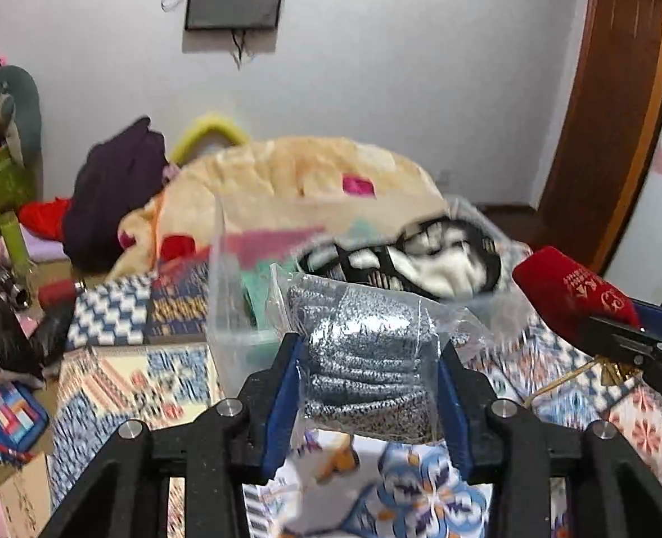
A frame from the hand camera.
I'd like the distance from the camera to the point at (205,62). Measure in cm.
The point at (205,62) lies at roughly 122.2 centimetres from the camera.

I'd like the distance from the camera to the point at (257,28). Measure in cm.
The point at (257,28) lies at roughly 114.6 centimetres from the camera.

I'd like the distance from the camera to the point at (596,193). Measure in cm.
The point at (596,193) lies at roughly 163.4 centimetres from the camera.

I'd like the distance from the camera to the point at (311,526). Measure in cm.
The point at (311,526) lies at roughly 15.8 centimetres from the camera.

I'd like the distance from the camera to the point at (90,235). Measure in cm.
The point at (90,235) lies at roughly 64.8 centimetres from the camera.

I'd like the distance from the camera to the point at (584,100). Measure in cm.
The point at (584,100) lies at roughly 157.9 centimetres from the camera.

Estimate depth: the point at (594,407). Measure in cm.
The point at (594,407) lies at roughly 22.0 centimetres from the camera.

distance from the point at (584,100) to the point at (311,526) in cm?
distance from the point at (584,100) to the point at (311,526) is roughly 248.0 centimetres

